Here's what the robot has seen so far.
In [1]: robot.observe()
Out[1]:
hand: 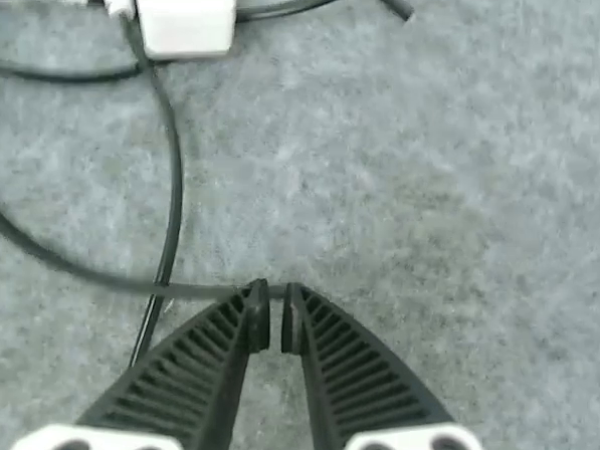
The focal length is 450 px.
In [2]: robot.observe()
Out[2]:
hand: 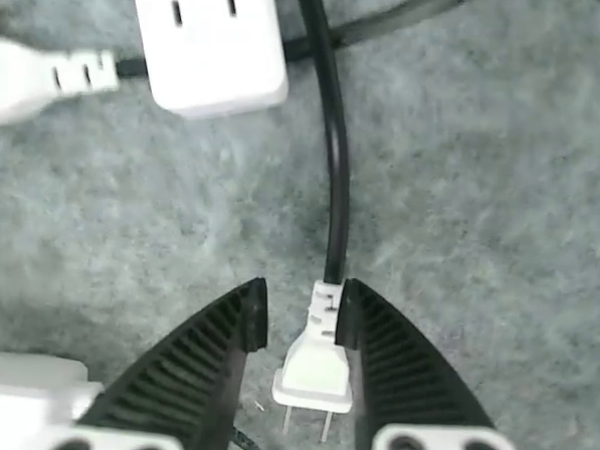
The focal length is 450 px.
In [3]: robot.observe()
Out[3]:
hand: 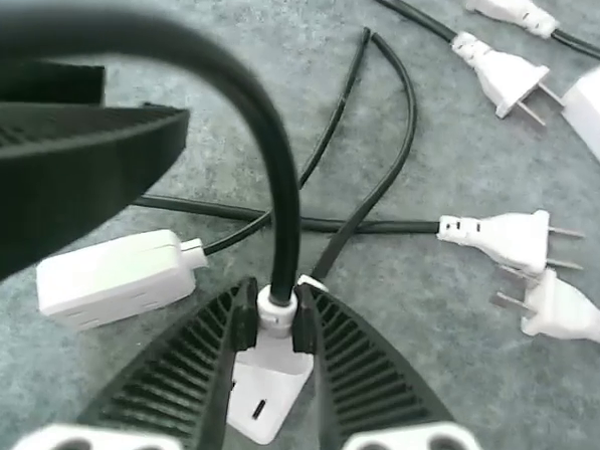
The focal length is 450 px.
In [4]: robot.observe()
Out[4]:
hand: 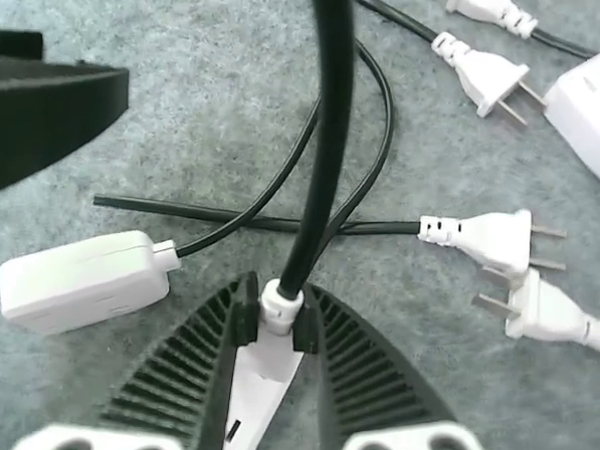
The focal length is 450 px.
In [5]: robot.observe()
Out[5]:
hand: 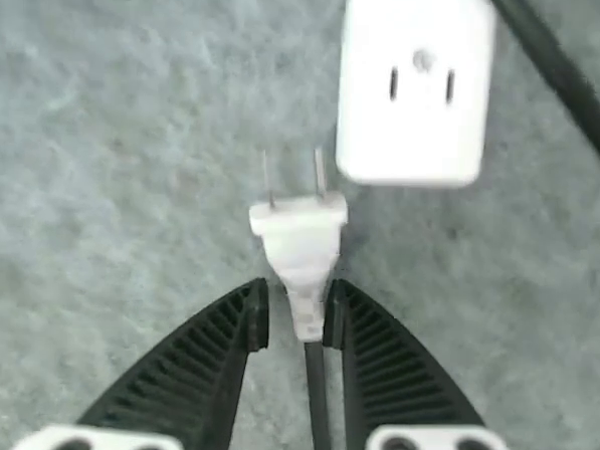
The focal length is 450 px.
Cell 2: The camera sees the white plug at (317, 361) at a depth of 5.5 inches.
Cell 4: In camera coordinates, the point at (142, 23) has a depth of 8.6 inches.
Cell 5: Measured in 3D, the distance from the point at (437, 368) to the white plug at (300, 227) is 1.7 inches.
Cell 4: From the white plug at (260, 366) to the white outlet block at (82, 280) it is 2.6 inches.
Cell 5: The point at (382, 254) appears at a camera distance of 5.1 inches.
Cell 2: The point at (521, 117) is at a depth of 4.9 inches.
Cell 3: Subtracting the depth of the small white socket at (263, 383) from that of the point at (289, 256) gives -1.9 inches.
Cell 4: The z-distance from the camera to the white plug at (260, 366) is 5.1 inches.
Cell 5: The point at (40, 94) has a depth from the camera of 4.4 inches.
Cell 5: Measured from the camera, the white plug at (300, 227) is 4.2 inches away.
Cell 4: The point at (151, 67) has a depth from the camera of 8.3 inches.
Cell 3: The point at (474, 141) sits 7.6 inches from the camera.
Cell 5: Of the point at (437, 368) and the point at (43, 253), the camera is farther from the point at (43, 253).
